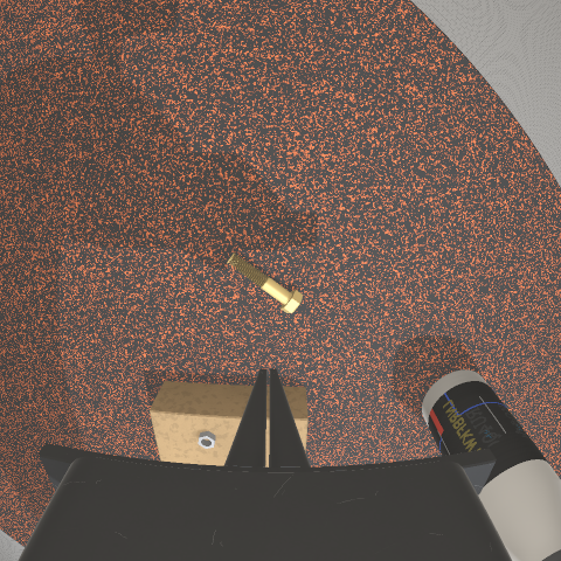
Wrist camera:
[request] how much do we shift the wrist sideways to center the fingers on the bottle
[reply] 12.0 cm right to line up with the bottle.
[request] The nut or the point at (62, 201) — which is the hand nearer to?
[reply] the nut
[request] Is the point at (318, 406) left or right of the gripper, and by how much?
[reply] About 3.3 cm right.
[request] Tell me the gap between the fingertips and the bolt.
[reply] About 7.5 cm from the bolt.
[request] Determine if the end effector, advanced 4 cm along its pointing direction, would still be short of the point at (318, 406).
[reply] Yes.
